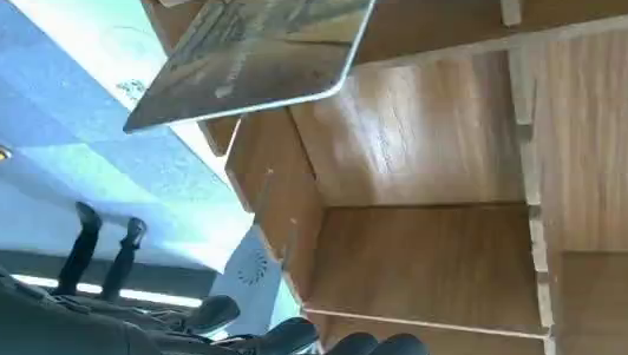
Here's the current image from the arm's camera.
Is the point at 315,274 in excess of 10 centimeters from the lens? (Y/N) Y.
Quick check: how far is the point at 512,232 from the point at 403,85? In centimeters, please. Around 7.0 centimeters.
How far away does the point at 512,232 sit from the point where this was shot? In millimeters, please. Around 197 millimeters.
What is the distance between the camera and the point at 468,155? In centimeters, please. Around 20.0 centimeters.
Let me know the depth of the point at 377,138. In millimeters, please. Around 212 millimeters.
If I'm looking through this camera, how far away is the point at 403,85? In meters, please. Around 0.193 meters.
